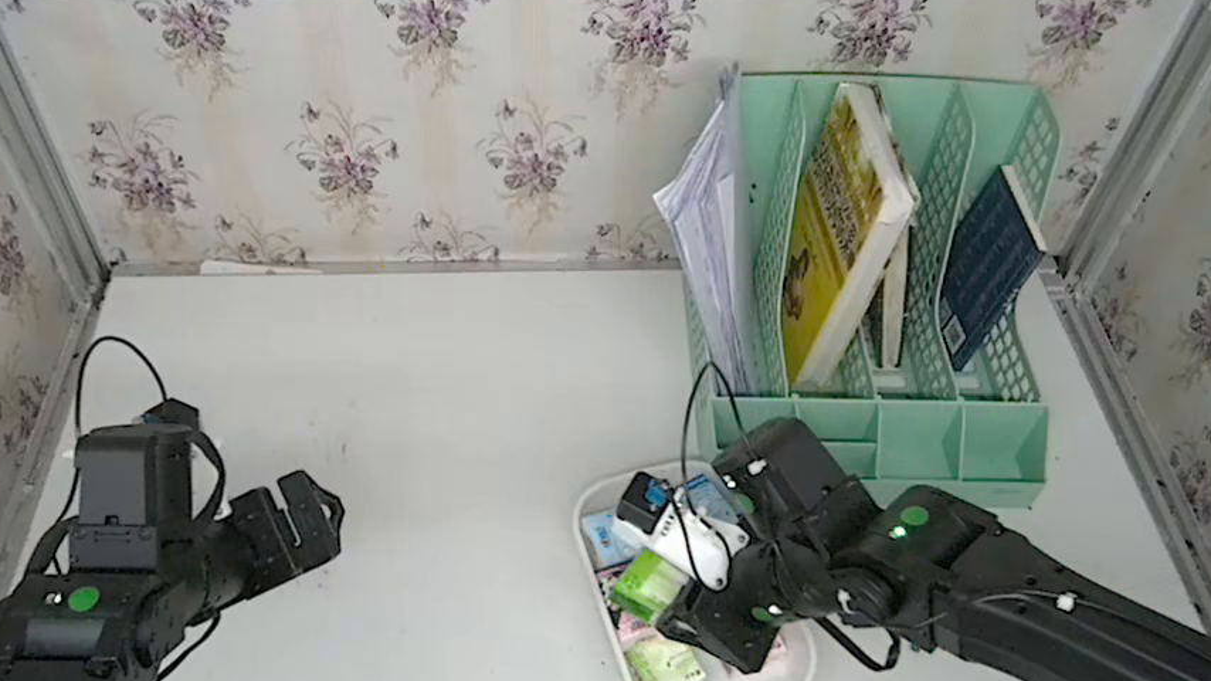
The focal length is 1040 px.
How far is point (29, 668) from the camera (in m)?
0.51
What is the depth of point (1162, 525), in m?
1.03
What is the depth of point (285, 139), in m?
1.14
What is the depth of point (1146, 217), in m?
1.16
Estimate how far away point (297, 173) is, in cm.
117.2
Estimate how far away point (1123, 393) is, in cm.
117.7
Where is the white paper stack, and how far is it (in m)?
(702, 199), 0.879 m
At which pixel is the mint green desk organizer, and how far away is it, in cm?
(903, 392), 112.2 cm
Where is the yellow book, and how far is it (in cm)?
(857, 197), 96.1 cm
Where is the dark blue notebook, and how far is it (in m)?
(996, 250), 1.061 m
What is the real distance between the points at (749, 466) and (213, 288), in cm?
82.7
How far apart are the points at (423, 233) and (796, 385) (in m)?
0.47
